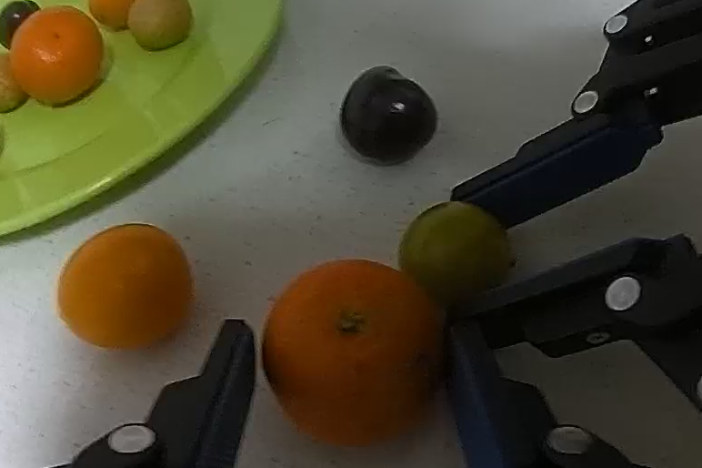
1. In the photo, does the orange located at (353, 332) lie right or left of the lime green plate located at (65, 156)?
right
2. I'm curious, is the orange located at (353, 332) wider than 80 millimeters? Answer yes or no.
no
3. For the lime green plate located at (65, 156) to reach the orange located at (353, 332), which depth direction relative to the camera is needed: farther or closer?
closer
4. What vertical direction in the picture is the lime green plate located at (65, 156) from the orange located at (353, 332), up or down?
up
